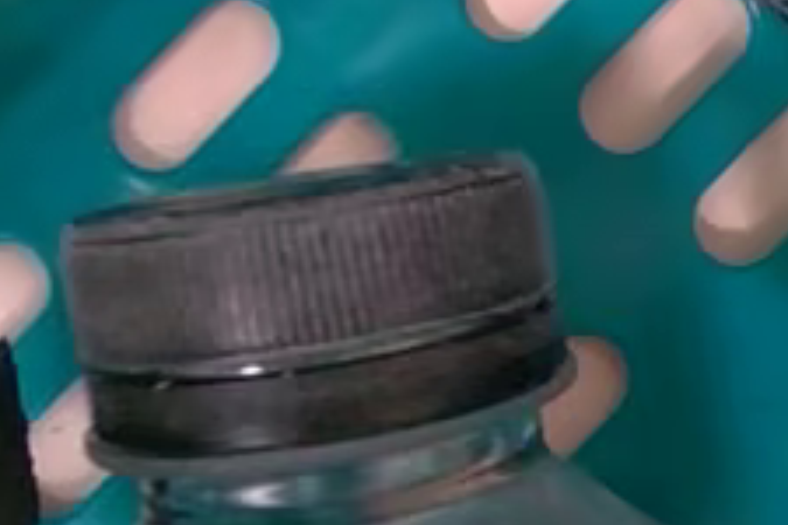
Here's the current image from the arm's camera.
[request] How much jaw opening does the round black cap near 330,306 require (mm)? No need to be exact.
[reply] 19 mm
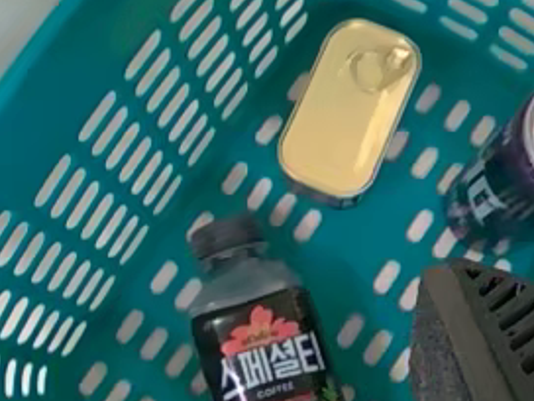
[request] How much jaw opening does the gold oblong tin near 340,126 require?
(a) 54 mm
(b) 117 mm
[reply] a
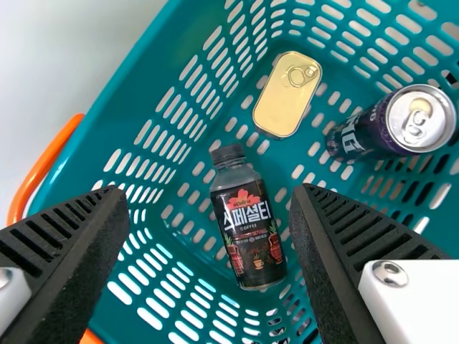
[request] How much jaw opening does the bottle near 246,218 require?
(a) 30 mm
(b) 61 mm
[reply] b
